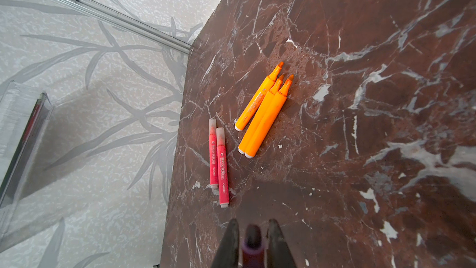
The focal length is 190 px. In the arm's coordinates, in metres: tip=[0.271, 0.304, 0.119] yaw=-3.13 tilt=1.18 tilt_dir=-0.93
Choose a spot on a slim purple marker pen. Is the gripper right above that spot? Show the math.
Slim purple marker pen: pixel (252, 257)
Where the gripper would land: (356, 216)
Gap right in the picture ≈ 0.022 m (measured parallel to the ground, though from here the point appears left of the landing spot)
Gap up in the picture ≈ -0.006 m
Picture right, in the arm's axes = (cos(yaw), sin(yaw)) = (cos(-3.13), sin(-3.13)) = (-1.000, -0.012)
Picture up, in the arm's axes = (-sin(yaw), cos(yaw)) = (0.012, -1.000)
Move = gap right * picture right + gap up * picture up = 0.022 * (-1.000, -0.012) + (-0.006) * (0.012, -1.000) = (-0.022, 0.006) m
New position = tip + move = (0.271, 0.304) + (-0.022, 0.006) = (0.249, 0.310) m
Length of the move = sqrt((-0.022)^2 + 0.006^2) = 0.023 m
Lined up (within 0.02 m)? 0.023 >= 0.02, so no
